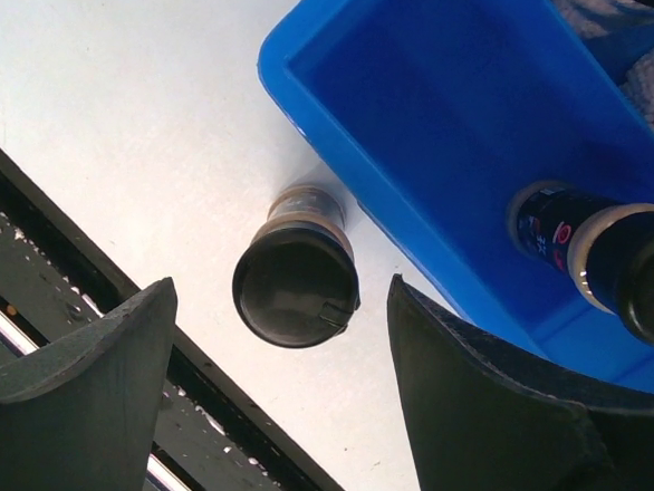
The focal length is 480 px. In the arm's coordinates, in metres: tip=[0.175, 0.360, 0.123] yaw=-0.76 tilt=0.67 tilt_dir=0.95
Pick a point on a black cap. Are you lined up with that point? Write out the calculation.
Black cap: at (296, 285)
Going straight down, the gripper lands at: (281, 285)
Offset right in the image ~ 0.005 m
Offset up in the image ~ 0.001 m
Image right, in the arm's axes = (cos(yaw), sin(yaw)) = (cos(-0.76), sin(-0.76)) = (0.725, -0.689)
Image up, in the arm's axes = (-sin(yaw), cos(yaw)) = (0.689, 0.725)
Move = offset right * image right + offset up * image up = 0.005 * (0.725, -0.689) + 0.001 * (0.689, 0.725) = (0.004, -0.003) m
New position = tip + move = (0.175, 0.360) + (0.004, -0.003) = (0.179, 0.357) m
Length of the move = sqrt(0.004**2 + (-0.003)**2) = 0.005 m
Lined up (within 0.02 m)? 0.005 < 0.02, so yes
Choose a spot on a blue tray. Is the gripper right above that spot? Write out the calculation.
Blue tray: at (446, 95)
Going straight down, the gripper lands at: (281, 285)
Offset right in the image ~ 0.069 m
Offset up in the image ~ 0.064 m
Image right, in the arm's axes = (cos(yaw), sin(yaw)) = (cos(-0.76), sin(-0.76)) = (0.725, -0.689)
Image up, in the arm's axes = (-sin(yaw), cos(yaw)) = (0.689, 0.725)
Move = offset right * image right + offset up * image up = 0.069 * (0.725, -0.689) + 0.064 * (0.689, 0.725) = (0.094, -0.001) m
New position = tip + move = (0.175, 0.360) + (0.094, -0.001) = (0.269, 0.359) m
Length of the move = sqrt(0.094**2 + (-0.001)**2) = 0.094 m
Lined up (within 0.02 m)? 0.094 >= 0.02, so no
